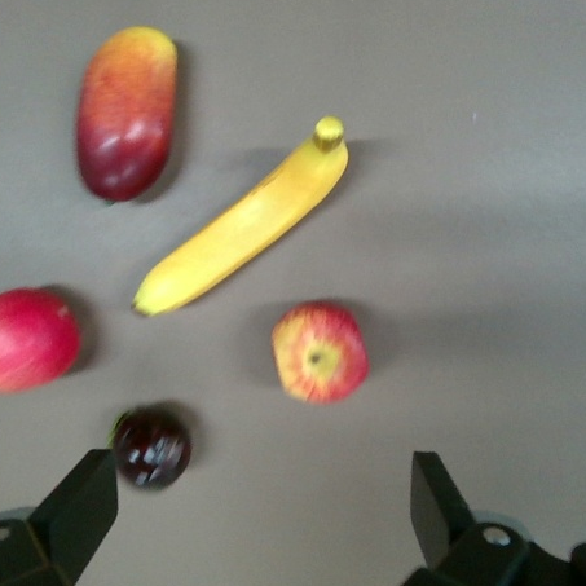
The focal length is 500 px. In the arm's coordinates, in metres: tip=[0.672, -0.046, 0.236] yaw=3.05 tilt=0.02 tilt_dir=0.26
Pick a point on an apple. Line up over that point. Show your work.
Apple: pixel (320, 351)
Going straight down, the gripper lands at: (285, 355)
Offset right in the image ≈ 0.024 m
Offset up in the image ≈ 0.003 m
Image right, in the arm's axes = (cos(yaw), sin(yaw)) = (cos(3.05), sin(3.05)) = (-0.996, 0.091)
Image up, in the arm's axes = (-sin(yaw), cos(yaw)) = (-0.091, -0.996)
Move = offset right × image right + offset up × image up = 0.024 × (-0.996, 0.091) + 0.003 × (-0.091, -0.996) = (-0.024, -0.001) m
New position = tip + move = (0.672, -0.046) + (-0.024, -0.001) = (0.648, -0.047) m
Length of the move = √((-0.024)² + (-0.001)²) = 0.024 m
Lined up already (within 0.02 m)? 0.024 ≥ 0.02, so no
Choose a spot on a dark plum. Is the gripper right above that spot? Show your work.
Dark plum: pixel (150, 448)
Going straight down, the gripper lands at: (285, 355)
Offset right in the image ≈ -0.101 m
Offset up in the image ≈ -0.072 m
Image right, in the arm's axes = (cos(yaw), sin(yaw)) = (cos(3.05), sin(3.05)) = (-0.996, 0.091)
Image up, in the arm's axes = (-sin(yaw), cos(yaw)) = (-0.091, -0.996)
Move = offset right × image right + offset up × image up = -0.101 × (-0.996, 0.091) + (-0.072) × (-0.091, -0.996) = (0.107, 0.063) m
New position = tip + move = (0.672, -0.046) + (0.107, 0.063) = (0.779, 0.017) m
Length of the move = √(0.107² + 0.063²) = 0.124 m
Lined up (within 0.02 m)? 0.124 ≥ 0.02, so no
